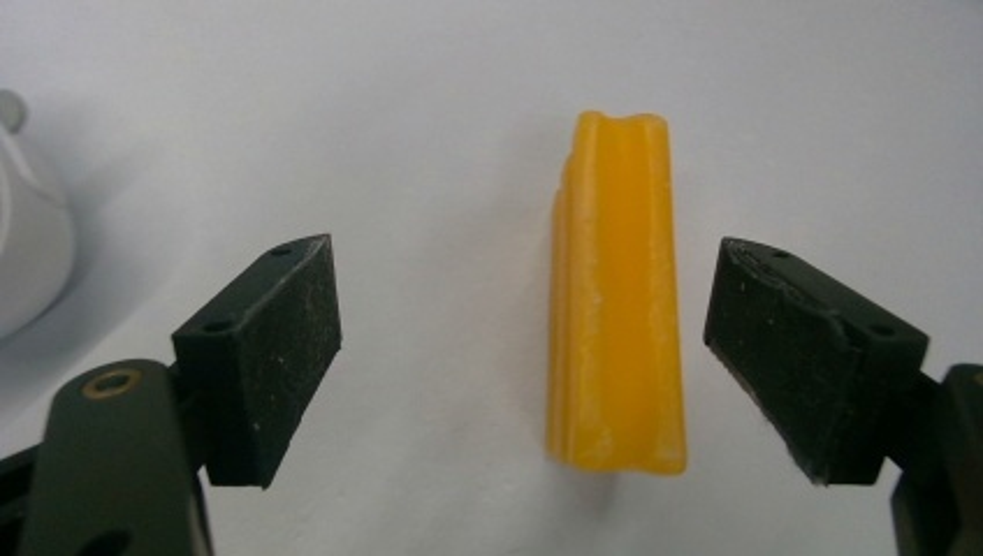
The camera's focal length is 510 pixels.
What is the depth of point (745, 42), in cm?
25.0
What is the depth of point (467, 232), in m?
0.220
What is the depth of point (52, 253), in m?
0.186
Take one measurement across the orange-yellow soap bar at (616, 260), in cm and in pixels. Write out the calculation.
Actual size ≈ 10.3 cm
Endpoints: (616, 119), (616, 469)
Apparent size = 469 - 119 = 350 px
